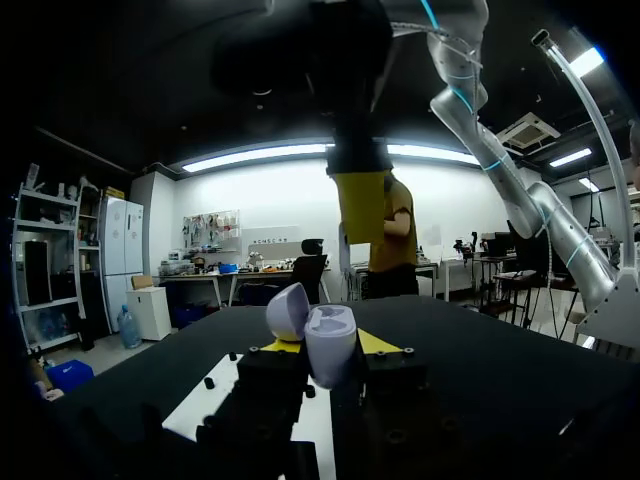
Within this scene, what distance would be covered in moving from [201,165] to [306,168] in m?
1.754

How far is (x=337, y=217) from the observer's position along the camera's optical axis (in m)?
3.084

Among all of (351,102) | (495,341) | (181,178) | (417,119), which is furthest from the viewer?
(181,178)

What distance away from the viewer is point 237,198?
3.069m

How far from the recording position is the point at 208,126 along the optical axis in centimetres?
252.9

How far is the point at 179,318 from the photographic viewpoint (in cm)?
209.9

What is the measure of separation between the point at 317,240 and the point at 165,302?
2.053 meters

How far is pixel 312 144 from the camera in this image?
266.2 centimetres

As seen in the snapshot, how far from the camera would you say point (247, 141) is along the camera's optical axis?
2625 mm

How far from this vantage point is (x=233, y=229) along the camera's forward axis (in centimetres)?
301.0

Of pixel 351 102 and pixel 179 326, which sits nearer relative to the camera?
pixel 351 102

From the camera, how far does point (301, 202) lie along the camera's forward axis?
3.094m

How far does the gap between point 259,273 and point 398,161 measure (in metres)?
2.779

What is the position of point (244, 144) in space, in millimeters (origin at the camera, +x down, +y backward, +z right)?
(-1589, -2625, -1337)

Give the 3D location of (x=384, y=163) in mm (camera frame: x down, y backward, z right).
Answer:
(-37, -80, 20)

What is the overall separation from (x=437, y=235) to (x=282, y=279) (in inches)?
86.64

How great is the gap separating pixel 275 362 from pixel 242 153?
3.256 metres

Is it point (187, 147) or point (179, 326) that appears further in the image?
point (187, 147)

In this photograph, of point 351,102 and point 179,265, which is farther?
point 179,265

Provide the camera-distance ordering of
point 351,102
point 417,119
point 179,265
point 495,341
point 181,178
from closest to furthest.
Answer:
point 351,102 < point 495,341 < point 179,265 < point 417,119 < point 181,178

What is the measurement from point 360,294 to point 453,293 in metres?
1.880

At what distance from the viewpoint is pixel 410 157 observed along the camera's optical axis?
323.1cm

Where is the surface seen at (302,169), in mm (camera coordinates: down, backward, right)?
(-1309, -3148, -515)
